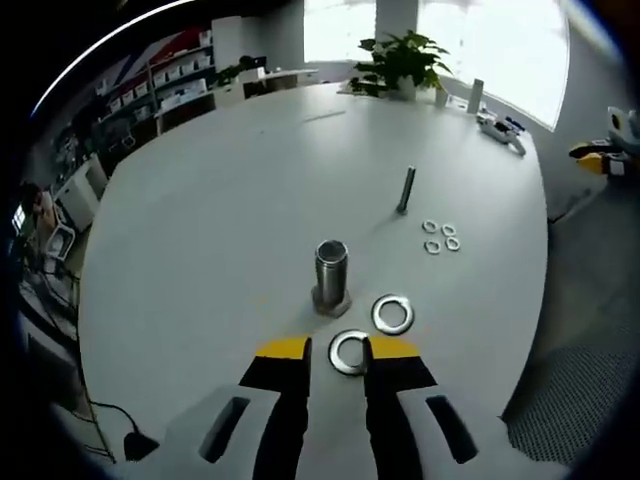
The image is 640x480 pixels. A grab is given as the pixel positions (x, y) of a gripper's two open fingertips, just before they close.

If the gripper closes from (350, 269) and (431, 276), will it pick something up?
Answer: No

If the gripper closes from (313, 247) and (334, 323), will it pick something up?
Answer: Yes

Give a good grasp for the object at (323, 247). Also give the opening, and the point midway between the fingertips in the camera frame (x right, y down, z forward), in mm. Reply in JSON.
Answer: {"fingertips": [[289, 271], [375, 289]], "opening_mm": 60, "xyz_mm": [-2, 25, 142]}

